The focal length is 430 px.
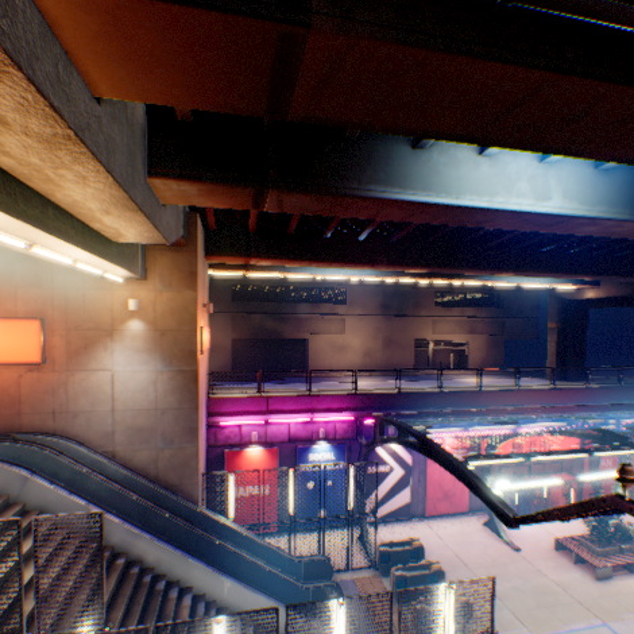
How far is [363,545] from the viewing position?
20.2 meters

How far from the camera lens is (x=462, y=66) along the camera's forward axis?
508 cm

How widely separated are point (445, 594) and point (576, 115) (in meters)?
9.93

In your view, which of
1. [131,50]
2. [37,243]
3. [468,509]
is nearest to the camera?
[131,50]

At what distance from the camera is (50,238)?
8467mm

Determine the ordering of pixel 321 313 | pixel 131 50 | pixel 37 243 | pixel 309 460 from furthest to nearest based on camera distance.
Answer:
1. pixel 321 313
2. pixel 309 460
3. pixel 37 243
4. pixel 131 50

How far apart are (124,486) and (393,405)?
13.5 m

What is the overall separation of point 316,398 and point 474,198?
13970mm

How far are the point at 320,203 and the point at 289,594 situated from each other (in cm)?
1354

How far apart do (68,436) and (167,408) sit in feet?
11.4

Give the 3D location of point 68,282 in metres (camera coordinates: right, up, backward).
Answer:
(-8.86, 1.15, -16.28)

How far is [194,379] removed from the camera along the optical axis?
16972 millimetres

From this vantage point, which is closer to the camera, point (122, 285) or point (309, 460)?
point (122, 285)

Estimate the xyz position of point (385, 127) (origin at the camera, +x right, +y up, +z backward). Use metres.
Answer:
(1.06, 2.83, -6.69)

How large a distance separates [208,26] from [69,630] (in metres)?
10.2

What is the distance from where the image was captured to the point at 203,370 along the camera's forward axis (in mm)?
19021

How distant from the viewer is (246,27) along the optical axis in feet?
15.2

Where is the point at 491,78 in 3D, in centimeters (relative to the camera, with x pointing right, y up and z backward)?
(212, 284, -528)

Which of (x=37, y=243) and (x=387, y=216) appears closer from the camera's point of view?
(x=37, y=243)

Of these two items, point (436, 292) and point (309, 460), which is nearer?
point (309, 460)

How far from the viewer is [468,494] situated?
77.4 feet

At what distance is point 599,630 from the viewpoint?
46.1ft

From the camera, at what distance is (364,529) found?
2016 cm
